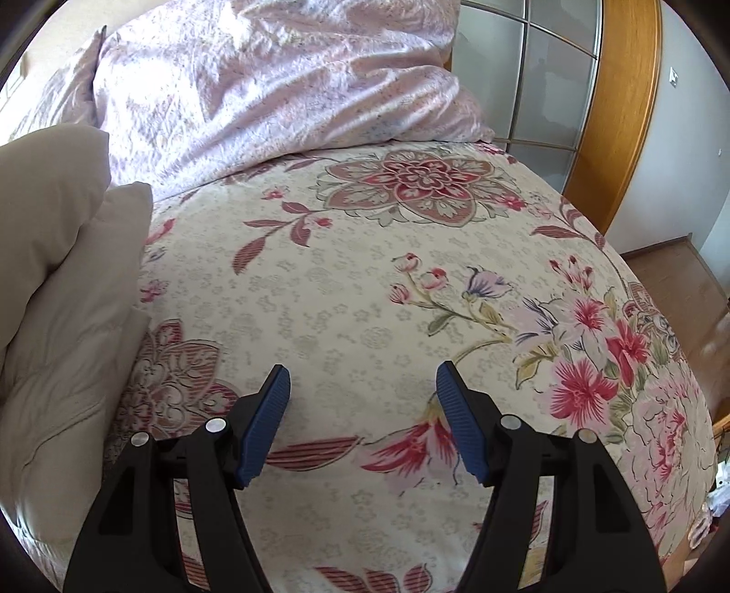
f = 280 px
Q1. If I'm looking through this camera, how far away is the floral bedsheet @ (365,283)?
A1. 168 mm

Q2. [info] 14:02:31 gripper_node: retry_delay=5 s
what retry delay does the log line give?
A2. the retry delay is 5 s.

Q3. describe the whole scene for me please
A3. a gripper with two dark fingers is hovering over a bed covered in a cream sheet with red and pink flowers. there's a pale patterned fabric bunched up at the far end and a beige cloth heaped on the left. behind the bed are some frosted panels and a wooden door frame, with a brown floor off to the right.

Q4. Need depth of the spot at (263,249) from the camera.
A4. 191 mm

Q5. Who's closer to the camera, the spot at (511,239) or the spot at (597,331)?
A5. the spot at (597,331)

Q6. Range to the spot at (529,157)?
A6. 913 mm

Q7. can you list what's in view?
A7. bed with patterned sheet, bunched-up fabric, beige cloth, gripper fingers, glass panels, wooden door frame, floor

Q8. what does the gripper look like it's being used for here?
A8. probably tidying or making a bed

